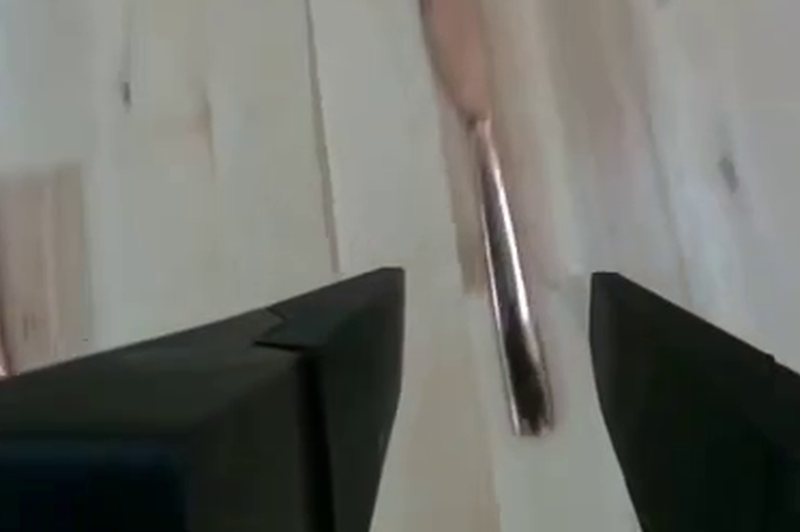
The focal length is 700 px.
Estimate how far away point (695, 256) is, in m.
0.25
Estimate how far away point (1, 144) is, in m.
0.27
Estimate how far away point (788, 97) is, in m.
0.26
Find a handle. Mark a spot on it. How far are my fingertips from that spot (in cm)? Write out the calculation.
Where the fingertips would meet: at (498, 300), depth ≈ 10.9 cm
Handle: at (520, 331), depth ≈ 24.4 cm
Forward = object depth - fingertip depth = 24.4 - 10.9 = 13.5 cm
Right of the fingertips ≈ 2.1 cm
Down from the fingertips ≈ 3.4 cm
Straight-line distance = √(forward² + right² + down²) = √(13.5² + 2.1² + 3.4²) = 14.1 cm
